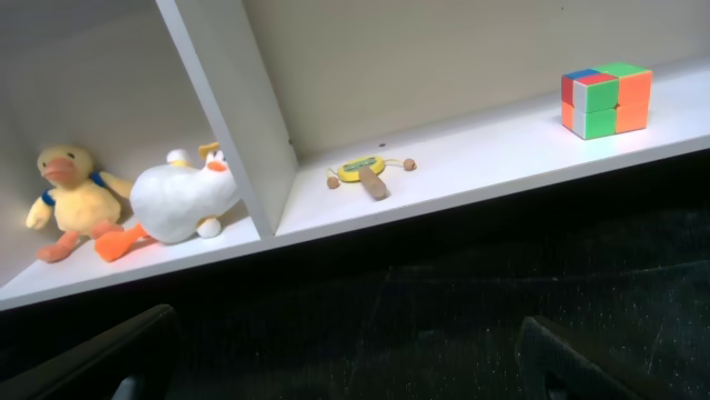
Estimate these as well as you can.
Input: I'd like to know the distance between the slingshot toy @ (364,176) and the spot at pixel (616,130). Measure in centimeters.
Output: 22.9 centimeters or so.
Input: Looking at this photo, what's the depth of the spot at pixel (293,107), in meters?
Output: 0.470 meters, roughly.
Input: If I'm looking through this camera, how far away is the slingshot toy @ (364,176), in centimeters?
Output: Its depth is about 36.2 centimeters.
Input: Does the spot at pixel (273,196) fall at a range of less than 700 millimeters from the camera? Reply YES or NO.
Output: YES.
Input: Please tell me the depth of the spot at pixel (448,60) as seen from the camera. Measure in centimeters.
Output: Roughly 45.5 centimeters from the viewpoint.
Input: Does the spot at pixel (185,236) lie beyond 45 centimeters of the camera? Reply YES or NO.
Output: NO.
